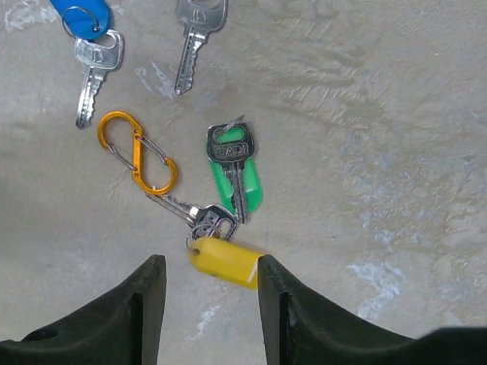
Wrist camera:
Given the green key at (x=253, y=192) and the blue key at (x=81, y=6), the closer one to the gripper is the green key.
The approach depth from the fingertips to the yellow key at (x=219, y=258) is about 3.4 centimeters.
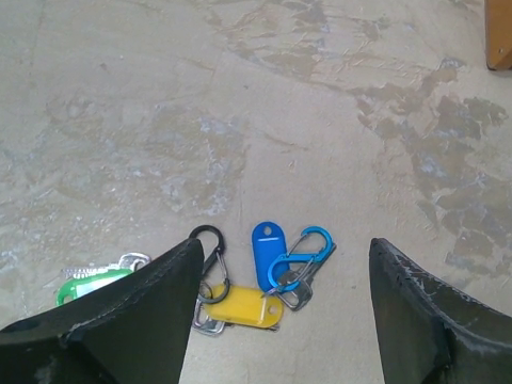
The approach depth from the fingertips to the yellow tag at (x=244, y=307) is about 3.3 centimeters.
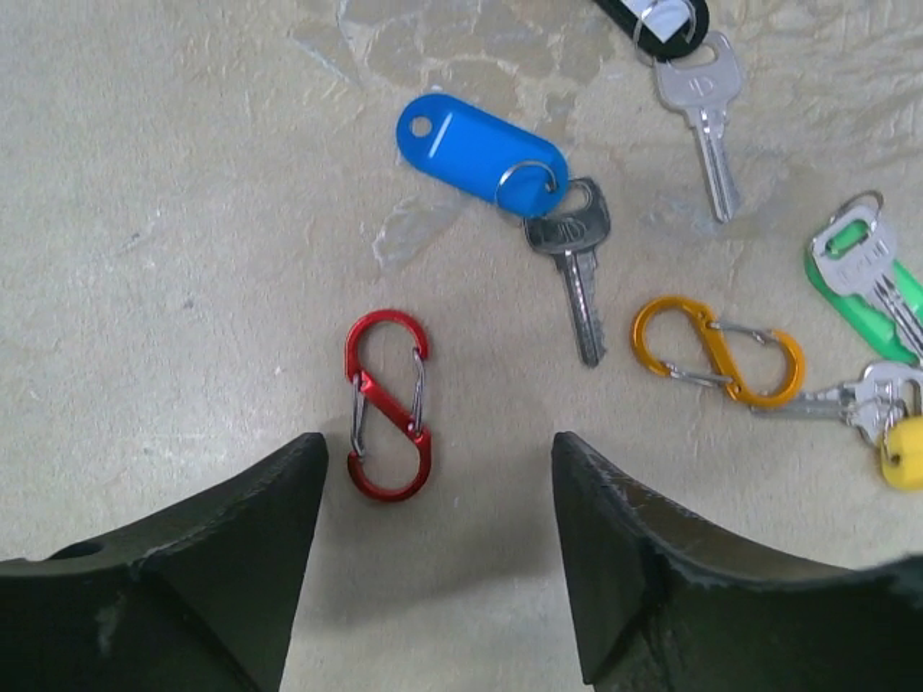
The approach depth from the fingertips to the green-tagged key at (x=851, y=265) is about 4.3 centimeters.
